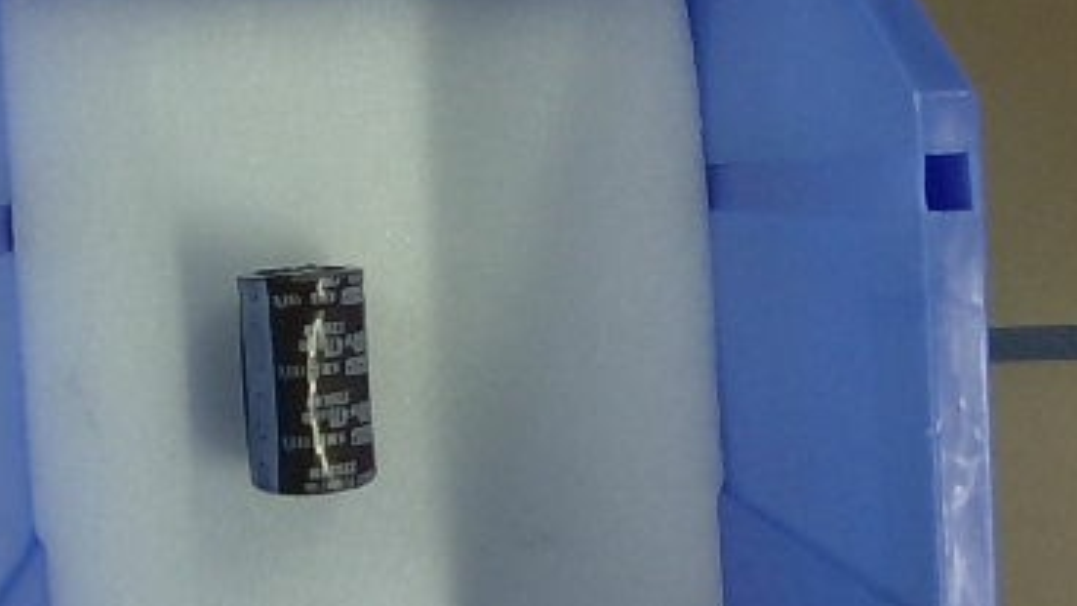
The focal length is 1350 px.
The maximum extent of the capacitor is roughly 5 cm.
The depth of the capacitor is 32 cm.
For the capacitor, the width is 3 cm.
